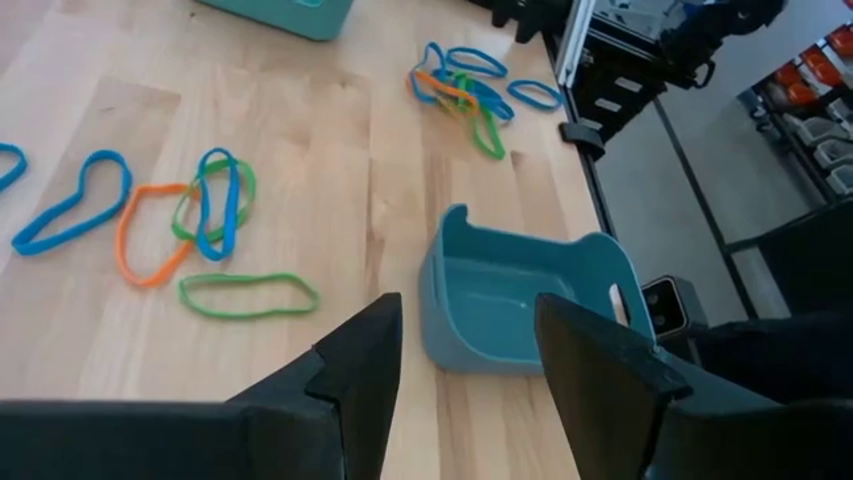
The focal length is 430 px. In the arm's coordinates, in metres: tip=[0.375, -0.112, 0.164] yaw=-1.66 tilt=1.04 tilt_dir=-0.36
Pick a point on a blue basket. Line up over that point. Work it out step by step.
Blue basket: at (489, 267)
Spot straight below the gripper: (326, 446)
Offset right in the image ≈ 0.104 m
Offset up in the image ≈ 0.132 m
Image right, in the arm's axes = (cos(yaw), sin(yaw)) = (cos(-1.66), sin(-1.66)) = (-0.089, -0.996)
Image up, in the arm's axes = (-sin(yaw), cos(yaw)) = (0.996, -0.089)
Move = offset right × image right + offset up × image up = 0.104 × (-0.089, -0.996) + 0.132 × (0.996, -0.089) = (0.122, -0.115) m
Goal = tip + move = (0.375, -0.112) + (0.122, -0.115) = (0.497, -0.227) m
Distance to move = √(0.122² + (-0.115)²) = 0.168 m
Lined up to begin with (within 0.02 m)? 0.168 ≥ 0.02, so no
